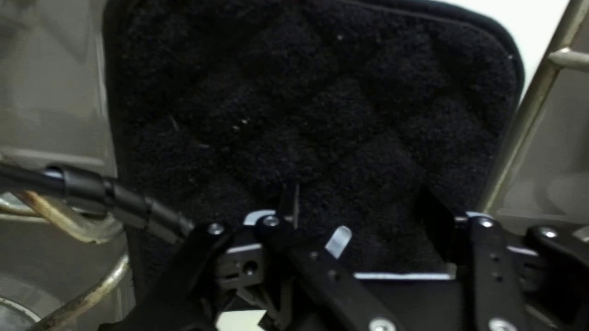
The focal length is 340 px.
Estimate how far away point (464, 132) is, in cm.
15.0
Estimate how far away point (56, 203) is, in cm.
13.2
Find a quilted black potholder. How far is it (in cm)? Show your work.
Location: (298, 115)
Edge pixels: (112, 136), (504, 136)
Span in pixels = 504 - 112 = 392 px
True span ≈ 17.2 cm
Distance from the camera = focal length · true span / span in pixels = 340 · 17.2 / 392 = 14.9 cm
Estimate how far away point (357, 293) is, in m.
0.079
